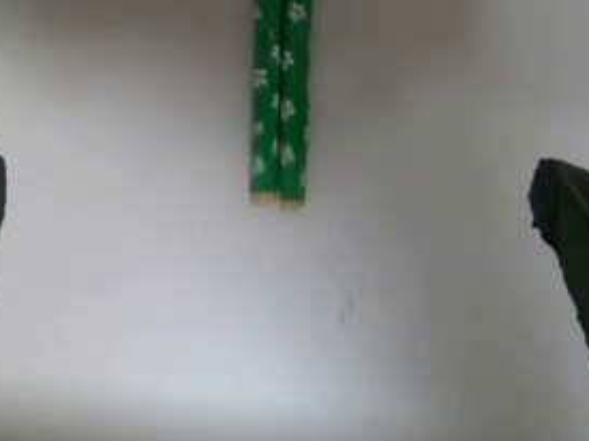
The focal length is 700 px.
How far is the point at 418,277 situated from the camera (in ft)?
0.63

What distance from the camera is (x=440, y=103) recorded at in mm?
173

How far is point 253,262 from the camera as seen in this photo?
190 mm

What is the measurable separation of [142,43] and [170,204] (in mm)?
43

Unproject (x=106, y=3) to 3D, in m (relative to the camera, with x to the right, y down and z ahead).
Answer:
(-0.046, -0.053, 0.164)

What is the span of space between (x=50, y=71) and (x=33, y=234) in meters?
0.05

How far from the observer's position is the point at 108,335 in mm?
201

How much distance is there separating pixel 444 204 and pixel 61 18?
4.20 inches

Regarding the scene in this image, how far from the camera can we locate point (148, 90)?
17.2 centimetres

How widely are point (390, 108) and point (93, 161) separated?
7.7cm

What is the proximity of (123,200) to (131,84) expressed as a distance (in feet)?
0.10

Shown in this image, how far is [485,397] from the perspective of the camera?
20.7 cm

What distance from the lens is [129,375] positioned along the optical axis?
8.16 inches

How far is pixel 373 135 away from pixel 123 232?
71 mm

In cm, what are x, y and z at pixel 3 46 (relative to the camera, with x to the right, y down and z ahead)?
(-7.3, -4.4, 16.6)

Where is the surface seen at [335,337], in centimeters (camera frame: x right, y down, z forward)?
(1.1, 3.3, 20.0)

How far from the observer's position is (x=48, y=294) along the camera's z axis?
196 millimetres

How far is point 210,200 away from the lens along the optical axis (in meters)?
0.18
